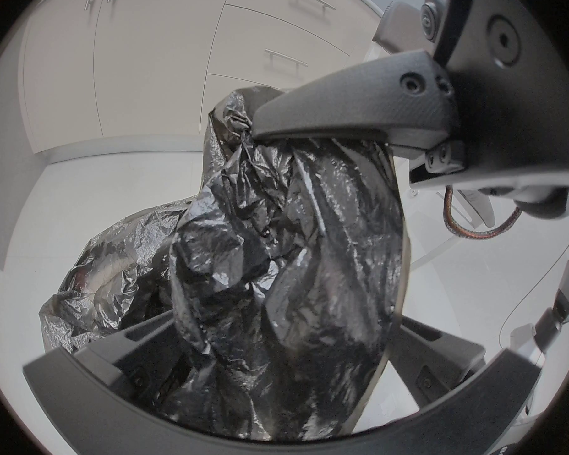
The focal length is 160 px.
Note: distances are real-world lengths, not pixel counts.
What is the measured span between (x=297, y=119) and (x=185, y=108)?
60.4 centimetres

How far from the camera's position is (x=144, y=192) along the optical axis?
41.7 cm

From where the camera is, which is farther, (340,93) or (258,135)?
(258,135)

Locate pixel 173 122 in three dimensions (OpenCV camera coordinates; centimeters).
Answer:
(-38.1, -36.1, 42.4)

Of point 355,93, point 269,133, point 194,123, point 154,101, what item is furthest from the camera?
point 194,123

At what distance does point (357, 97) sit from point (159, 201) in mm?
567

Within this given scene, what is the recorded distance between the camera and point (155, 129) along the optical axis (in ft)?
1.359

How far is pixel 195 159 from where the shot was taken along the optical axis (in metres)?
0.584

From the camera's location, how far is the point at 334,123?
0.041 m

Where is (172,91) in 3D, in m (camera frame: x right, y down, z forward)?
(-0.345, -0.420, 0.340)

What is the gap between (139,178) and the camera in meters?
0.432

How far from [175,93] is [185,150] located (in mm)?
262

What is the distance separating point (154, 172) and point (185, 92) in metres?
0.297

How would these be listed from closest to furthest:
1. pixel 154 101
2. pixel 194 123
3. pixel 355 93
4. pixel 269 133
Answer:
1. pixel 355 93
2. pixel 269 133
3. pixel 154 101
4. pixel 194 123

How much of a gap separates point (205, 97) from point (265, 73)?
0.211 meters

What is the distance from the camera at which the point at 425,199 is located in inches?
7.12

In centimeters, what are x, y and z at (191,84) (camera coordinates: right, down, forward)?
(-28.5, -43.8, 35.0)

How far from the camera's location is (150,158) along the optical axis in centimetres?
49.4

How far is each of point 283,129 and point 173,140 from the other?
27.22 inches

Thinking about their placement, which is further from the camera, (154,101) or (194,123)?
(194,123)

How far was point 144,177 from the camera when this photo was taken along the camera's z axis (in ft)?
1.455

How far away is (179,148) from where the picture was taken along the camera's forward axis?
560mm
